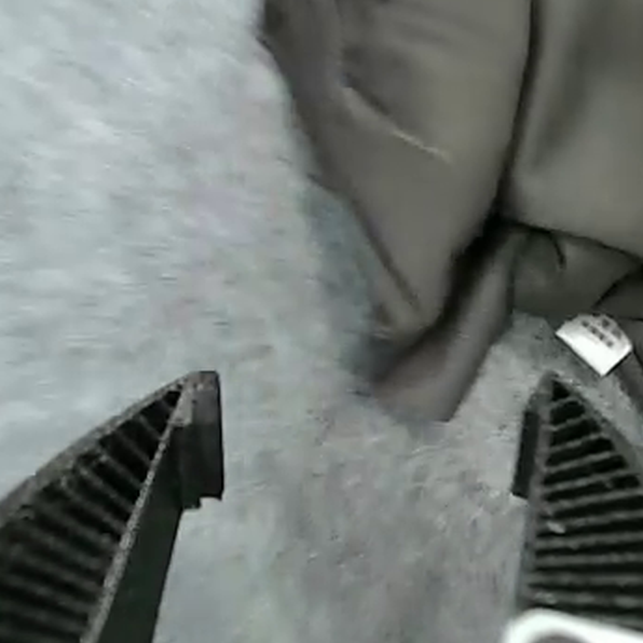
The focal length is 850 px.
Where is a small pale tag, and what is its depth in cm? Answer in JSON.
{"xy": [595, 336], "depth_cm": 15.6}
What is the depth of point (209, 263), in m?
0.163
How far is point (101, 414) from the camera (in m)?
0.155
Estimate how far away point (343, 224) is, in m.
0.167
